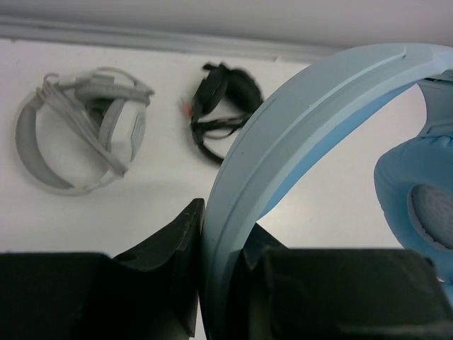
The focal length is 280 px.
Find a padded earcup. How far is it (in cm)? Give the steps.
Location: (87, 92)
Edges: (74, 92), (148, 95)
Size in pixels = √((148 − 74)² + (95 − 92)²) = 74 px
Real size ≈ 11.2 cm
Depth = focal length × real size ÷ size in pixels = 280 × 11.2 ÷ 74 = 42.4 cm
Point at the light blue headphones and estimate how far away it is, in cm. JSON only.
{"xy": [328, 99], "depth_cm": 8.1}
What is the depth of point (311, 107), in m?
0.081
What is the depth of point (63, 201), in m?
0.464
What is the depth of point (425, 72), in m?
0.083
